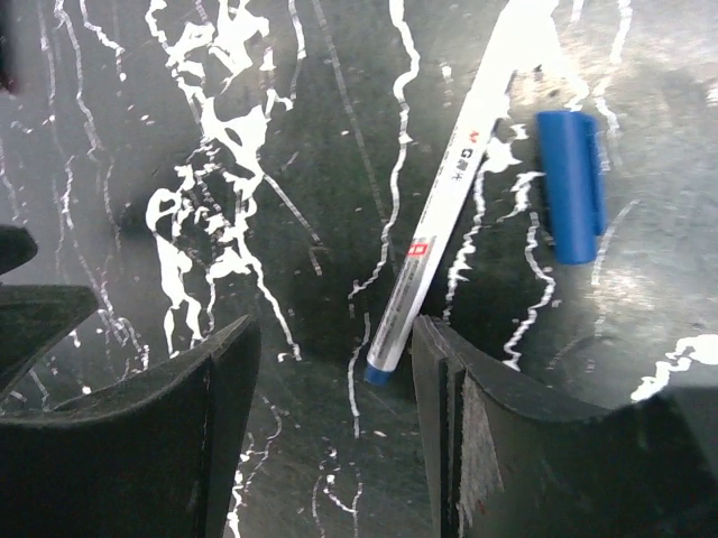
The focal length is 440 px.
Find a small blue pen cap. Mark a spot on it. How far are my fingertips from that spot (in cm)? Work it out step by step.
Where the fingertips would meet: at (335, 323), depth: about 14.9 cm
Small blue pen cap: at (567, 133), depth: about 11.1 cm
Ahead = object depth - fingertip depth = 11.1 - 14.9 = -3.8 cm
Right of the fingertips: about 6.1 cm
Down from the fingertips: about -5.2 cm
Distance = sqrt(ahead^2 + right^2 + down^2) = sqrt((-3.8)^2 + 6.1^2 + (-5.2)^2) = 8.9 cm
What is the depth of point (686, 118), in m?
0.110
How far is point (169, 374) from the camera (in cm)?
9.0
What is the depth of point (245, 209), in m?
0.167
